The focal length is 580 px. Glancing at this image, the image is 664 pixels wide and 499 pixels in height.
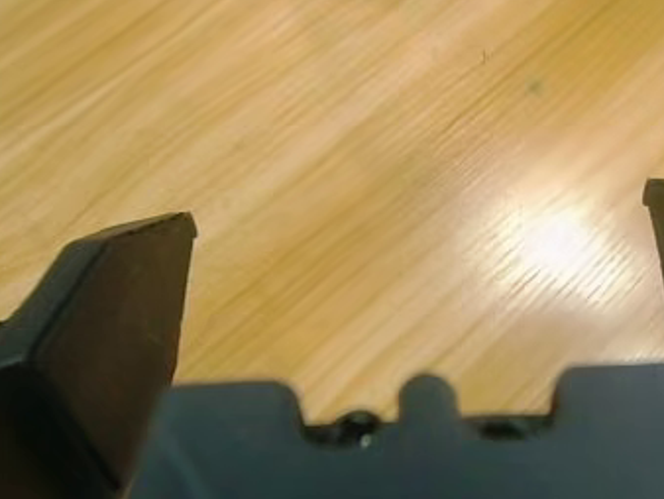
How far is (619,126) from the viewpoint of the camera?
300 millimetres

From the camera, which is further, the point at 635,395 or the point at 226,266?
the point at 226,266

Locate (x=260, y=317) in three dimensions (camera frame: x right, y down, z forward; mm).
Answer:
(-33, 32, 282)

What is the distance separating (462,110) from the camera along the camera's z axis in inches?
11.87

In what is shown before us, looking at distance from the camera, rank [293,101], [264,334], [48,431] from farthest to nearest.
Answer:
[293,101] > [264,334] > [48,431]

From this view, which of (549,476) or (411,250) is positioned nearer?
(549,476)

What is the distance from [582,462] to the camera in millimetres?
47

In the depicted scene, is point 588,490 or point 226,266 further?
point 226,266

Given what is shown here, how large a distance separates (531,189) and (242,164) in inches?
5.79

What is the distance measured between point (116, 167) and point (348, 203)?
111mm

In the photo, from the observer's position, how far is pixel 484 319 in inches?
11.08

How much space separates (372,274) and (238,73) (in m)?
0.122

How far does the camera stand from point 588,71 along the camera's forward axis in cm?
30.6

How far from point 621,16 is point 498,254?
158mm

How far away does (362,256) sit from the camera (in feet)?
0.943

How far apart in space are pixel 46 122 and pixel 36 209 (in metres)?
0.042

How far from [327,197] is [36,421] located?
21.9cm

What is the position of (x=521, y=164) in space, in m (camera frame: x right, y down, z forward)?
(0.099, -0.045, 0.296)

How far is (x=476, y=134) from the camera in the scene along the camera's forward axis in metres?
0.299

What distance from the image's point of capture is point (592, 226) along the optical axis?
0.951ft

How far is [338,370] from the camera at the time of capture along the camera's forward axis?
27.7cm

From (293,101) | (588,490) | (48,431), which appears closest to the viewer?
(588,490)

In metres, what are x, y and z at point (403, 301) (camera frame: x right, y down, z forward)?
(0.035, 0.026, 0.283)
